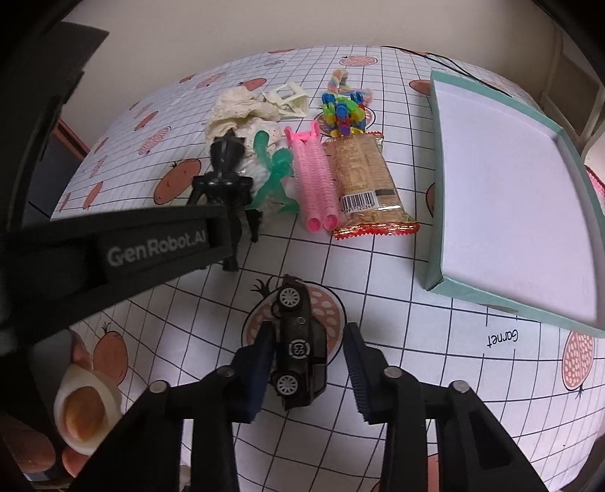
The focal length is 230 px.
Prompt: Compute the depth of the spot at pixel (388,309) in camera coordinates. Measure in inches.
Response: 5 inches

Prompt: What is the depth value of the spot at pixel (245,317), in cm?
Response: 15 centimeters

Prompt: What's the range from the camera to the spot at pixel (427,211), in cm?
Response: 15 centimeters

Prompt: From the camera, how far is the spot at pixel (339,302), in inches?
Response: 6 inches

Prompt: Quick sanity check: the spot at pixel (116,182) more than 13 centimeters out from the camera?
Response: yes

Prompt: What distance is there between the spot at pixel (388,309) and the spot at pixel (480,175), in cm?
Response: 15 centimeters

